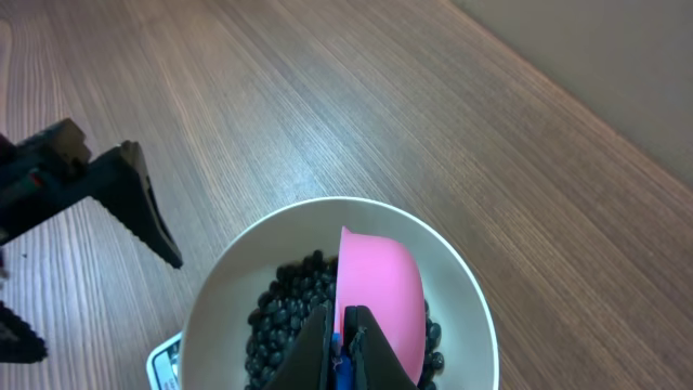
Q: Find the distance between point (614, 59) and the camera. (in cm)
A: ~32.1 cm.
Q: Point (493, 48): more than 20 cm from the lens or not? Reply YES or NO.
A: YES.
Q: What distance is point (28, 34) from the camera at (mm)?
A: ~511 mm.
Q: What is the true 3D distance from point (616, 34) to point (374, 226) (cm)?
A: ~28.7 cm.
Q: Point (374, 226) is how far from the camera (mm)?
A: ~231 mm.
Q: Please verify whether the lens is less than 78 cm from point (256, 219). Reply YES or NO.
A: YES.
